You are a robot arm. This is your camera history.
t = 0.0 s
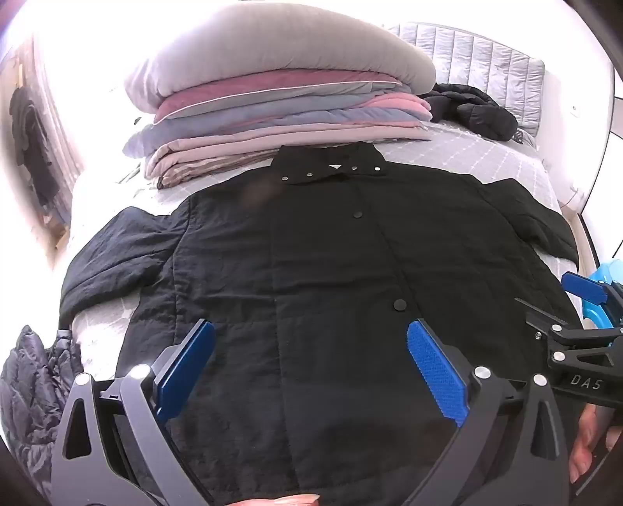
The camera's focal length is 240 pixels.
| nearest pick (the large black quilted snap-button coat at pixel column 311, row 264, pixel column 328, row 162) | the large black quilted snap-button coat at pixel column 311, row 264 |
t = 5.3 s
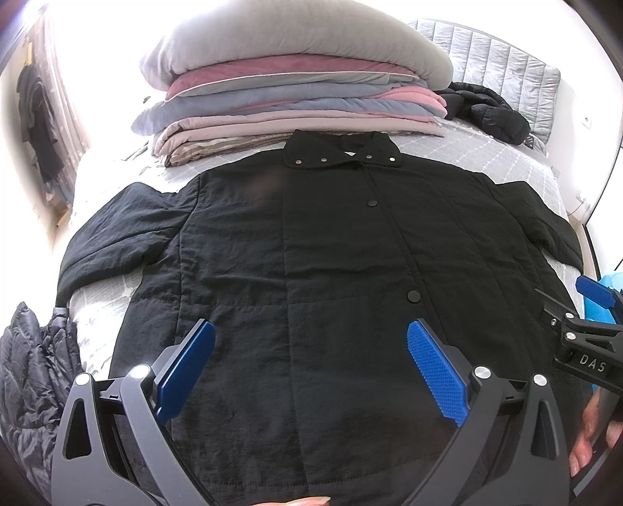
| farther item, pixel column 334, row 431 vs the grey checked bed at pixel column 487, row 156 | the grey checked bed at pixel column 487, row 156 |
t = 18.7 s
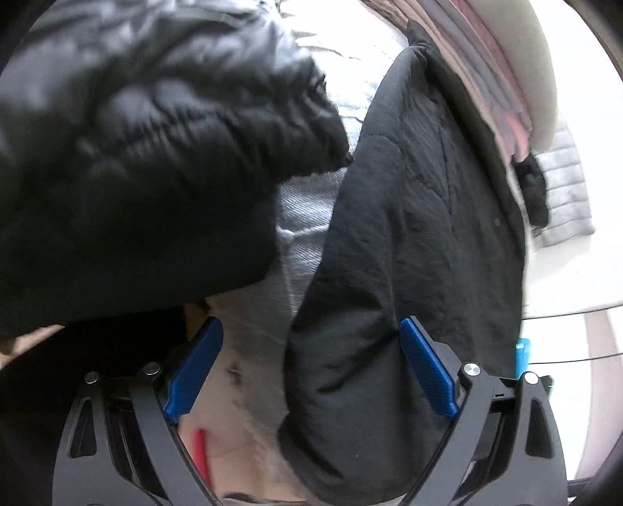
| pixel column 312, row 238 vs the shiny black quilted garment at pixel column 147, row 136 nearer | the shiny black quilted garment at pixel column 147, row 136 |
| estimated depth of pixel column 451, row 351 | 7.8cm |
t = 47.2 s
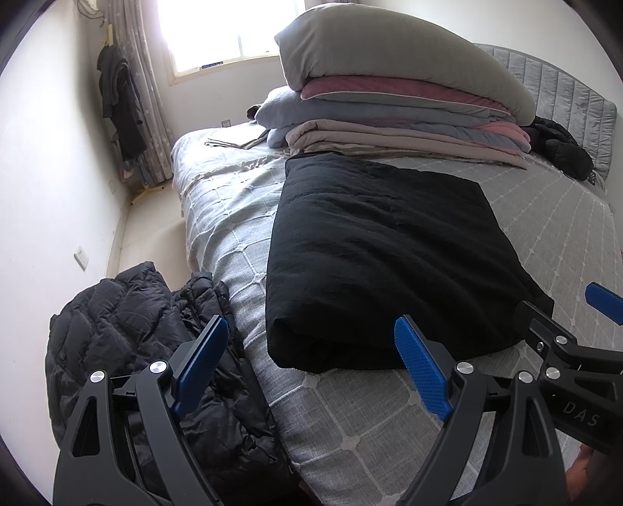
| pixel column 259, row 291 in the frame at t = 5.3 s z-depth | 24.7cm |
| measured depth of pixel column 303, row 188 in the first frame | 42.5cm |
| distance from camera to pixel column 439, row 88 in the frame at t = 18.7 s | 23.2cm |
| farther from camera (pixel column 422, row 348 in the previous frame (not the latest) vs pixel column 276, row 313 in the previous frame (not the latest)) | pixel column 276, row 313 in the previous frame (not the latest) |
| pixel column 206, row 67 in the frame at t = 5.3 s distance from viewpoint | 41.4cm |
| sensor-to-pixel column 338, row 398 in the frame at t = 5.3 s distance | 16.9cm |
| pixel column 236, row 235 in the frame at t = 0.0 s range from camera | 33.5cm |
